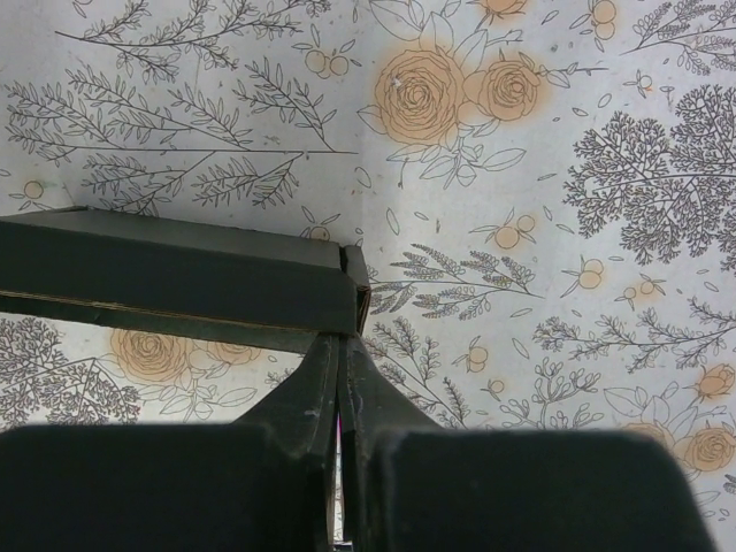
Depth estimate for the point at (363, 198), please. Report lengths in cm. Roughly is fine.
23 cm
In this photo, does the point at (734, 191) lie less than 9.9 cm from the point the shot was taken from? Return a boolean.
false
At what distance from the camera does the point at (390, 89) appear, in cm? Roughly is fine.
22 cm
